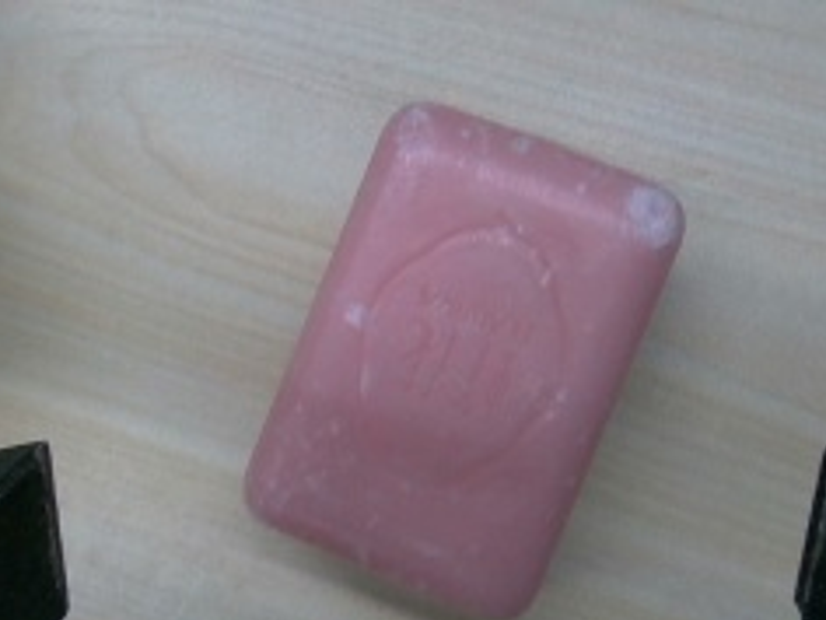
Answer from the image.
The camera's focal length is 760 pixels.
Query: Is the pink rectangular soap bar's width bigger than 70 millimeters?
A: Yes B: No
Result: B
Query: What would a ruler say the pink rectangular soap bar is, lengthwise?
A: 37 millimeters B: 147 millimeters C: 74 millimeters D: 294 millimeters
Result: C
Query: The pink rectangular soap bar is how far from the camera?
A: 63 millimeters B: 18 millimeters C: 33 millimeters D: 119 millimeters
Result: D
